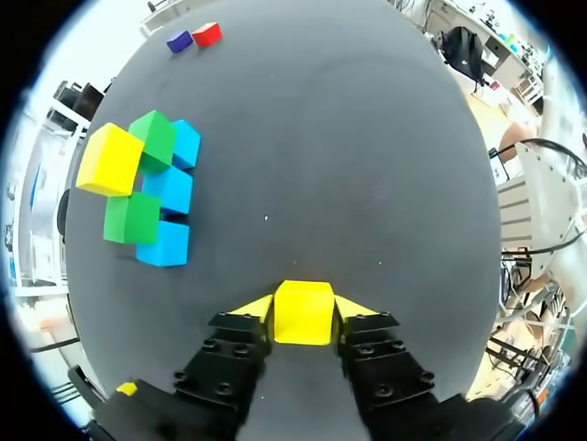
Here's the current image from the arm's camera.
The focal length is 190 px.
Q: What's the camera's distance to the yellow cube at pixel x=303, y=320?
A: approximately 3.5 inches
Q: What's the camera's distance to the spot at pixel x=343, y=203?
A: approximately 5.0 inches
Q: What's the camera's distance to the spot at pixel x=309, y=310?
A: approximately 3.6 inches
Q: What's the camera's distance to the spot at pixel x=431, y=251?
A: approximately 4.7 inches
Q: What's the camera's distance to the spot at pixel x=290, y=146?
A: approximately 5.2 inches
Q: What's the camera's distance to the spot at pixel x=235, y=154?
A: approximately 5.3 inches
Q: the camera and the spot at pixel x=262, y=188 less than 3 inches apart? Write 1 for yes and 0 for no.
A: 0
